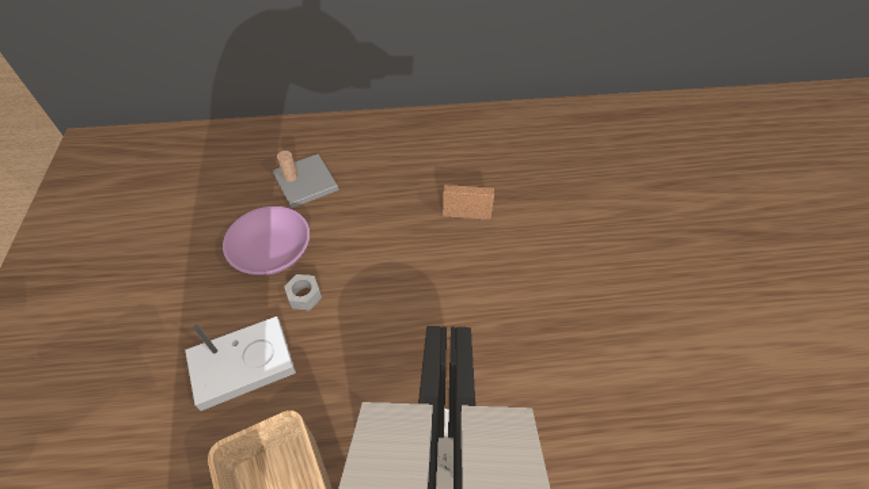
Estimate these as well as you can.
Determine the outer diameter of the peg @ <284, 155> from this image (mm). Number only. 17
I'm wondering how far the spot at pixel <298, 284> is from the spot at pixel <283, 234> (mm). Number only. 78
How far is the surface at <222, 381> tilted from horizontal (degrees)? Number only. 0
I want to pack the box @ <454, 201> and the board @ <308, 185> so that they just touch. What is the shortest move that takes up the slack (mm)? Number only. 133
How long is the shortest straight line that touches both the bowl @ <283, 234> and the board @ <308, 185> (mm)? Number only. 21
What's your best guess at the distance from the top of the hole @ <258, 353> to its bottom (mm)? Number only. 4
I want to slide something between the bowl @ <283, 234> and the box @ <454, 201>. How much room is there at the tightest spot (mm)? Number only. 153
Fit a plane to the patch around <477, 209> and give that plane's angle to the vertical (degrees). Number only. 0
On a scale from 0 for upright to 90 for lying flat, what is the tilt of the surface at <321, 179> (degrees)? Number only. 90
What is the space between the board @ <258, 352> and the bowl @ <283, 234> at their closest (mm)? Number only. 49
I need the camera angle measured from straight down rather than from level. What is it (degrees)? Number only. 37
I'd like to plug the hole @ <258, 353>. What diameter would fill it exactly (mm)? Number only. 29
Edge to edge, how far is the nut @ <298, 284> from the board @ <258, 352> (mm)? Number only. 19
